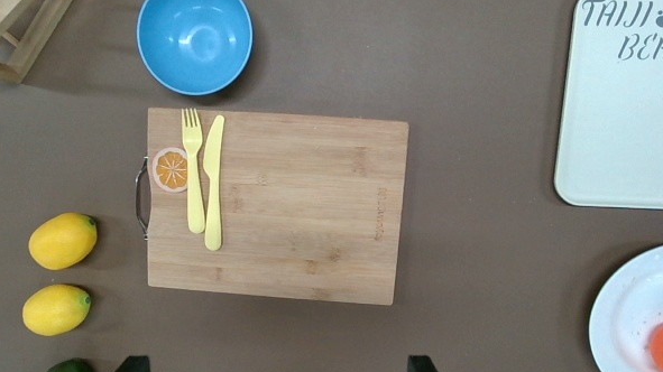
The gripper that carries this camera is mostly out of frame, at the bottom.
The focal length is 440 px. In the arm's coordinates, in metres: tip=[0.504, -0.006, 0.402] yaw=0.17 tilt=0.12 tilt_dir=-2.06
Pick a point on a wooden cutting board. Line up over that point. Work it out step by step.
Wooden cutting board: pixel (312, 184)
Spot straight below the gripper: (321, 194)
Gap right in the picture ≈ -0.012 m
Gap up in the picture ≈ 0.013 m
Picture right, in the arm's axes = (cos(yaw), sin(yaw)) = (cos(0.17), sin(0.17)) = (0.986, 0.169)
Picture up, in the arm's axes = (-sin(yaw), cos(yaw)) = (-0.169, 0.986)
Move = gap right · picture right + gap up · picture up = -0.012 · (0.986, 0.169) + 0.013 · (-0.169, 0.986) = (-0.014, 0.011) m
Target = tip + move = (0.504, -0.006) + (-0.014, 0.011) = (0.490, 0.005) m
Distance to move = √((-0.014)² + 0.011²) = 0.018 m
Lined up before moving (within 0.02 m)? 0.018 < 0.02, so yes
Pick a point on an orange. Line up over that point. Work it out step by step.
Orange: pixel (171, 161)
Spot straight below the gripper: (321, 194)
Gap right in the picture ≈ -0.191 m
Gap up in the picture ≈ 0.043 m
Picture right, in the arm's axes = (cos(yaw), sin(yaw)) = (cos(0.17), sin(0.17)) = (0.986, 0.169)
Picture up, in the arm's axes = (-sin(yaw), cos(yaw)) = (-0.169, 0.986)
Move = gap right · picture right + gap up · picture up = -0.191 · (0.986, 0.169) + 0.043 · (-0.169, 0.986) = (-0.196, 0.010) m
Target = tip + move = (0.504, -0.006) + (-0.196, 0.010) = (0.308, 0.004) m
Distance to move = √((-0.196)² + 0.010²) = 0.196 m
Lined up before moving (within 0.02 m)? 0.196 ≥ 0.02, so no
